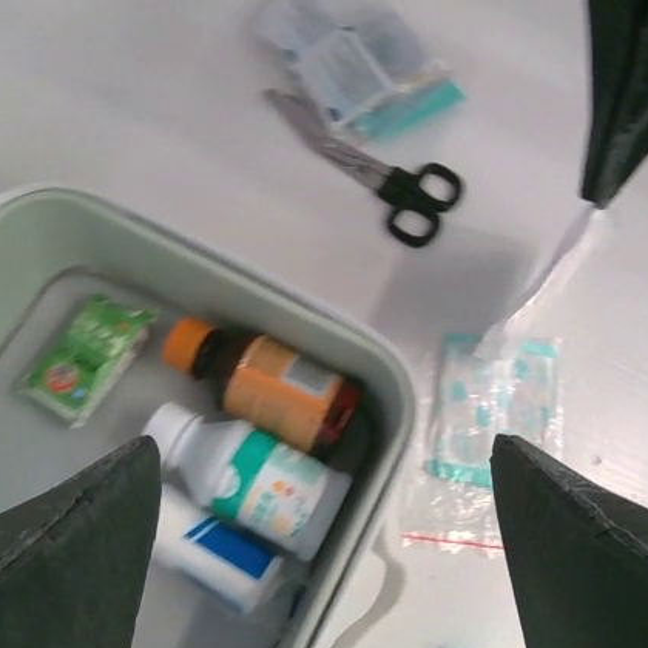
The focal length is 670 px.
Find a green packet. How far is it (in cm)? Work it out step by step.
Location: (73, 377)
Opposite edges: (49, 407), (124, 307)
Apparent size = √((124 − 49)² + (407 − 307)²) = 125 px
True size ≈ 6.4 cm
Distance from the camera = focal length × true size ÷ apparent size = 670 × 6.4 ÷ 125 = 34.3 cm
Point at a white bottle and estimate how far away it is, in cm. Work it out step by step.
Location: (264, 486)
Opposite edges: (147, 424), (332, 522)
Apparent size = √((332 − 147)² + (522 − 424)²) = 209 px
True size ≈ 10.0 cm
Distance from the camera = focal length × true size ÷ apparent size = 670 × 10.0 ÷ 209 = 32.1 cm
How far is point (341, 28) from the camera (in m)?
0.42
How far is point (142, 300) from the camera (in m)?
0.38
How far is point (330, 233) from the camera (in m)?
0.41
